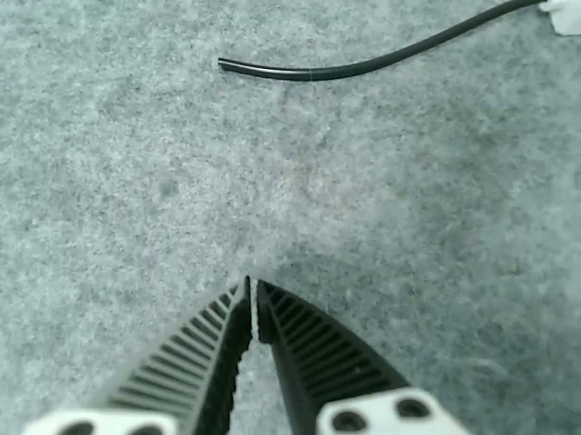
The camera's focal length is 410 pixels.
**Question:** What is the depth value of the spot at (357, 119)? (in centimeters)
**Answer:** 16.0

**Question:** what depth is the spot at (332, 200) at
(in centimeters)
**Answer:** 15.5

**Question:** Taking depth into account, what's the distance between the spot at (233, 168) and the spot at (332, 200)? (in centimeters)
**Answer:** 4.0

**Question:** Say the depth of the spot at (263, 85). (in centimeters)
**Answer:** 16.3

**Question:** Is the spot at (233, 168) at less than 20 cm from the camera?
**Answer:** yes

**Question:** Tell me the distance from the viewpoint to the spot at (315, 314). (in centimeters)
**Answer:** 10.8

